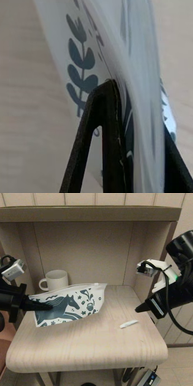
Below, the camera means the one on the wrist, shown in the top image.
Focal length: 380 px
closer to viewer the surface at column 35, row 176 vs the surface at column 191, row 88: The surface at column 35, row 176
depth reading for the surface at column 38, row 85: 24.6 cm
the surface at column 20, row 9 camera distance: 27.4 cm
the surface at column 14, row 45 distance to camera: 25.9 cm
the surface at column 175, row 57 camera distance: 26.7 cm
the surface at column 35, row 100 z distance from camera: 24.1 cm
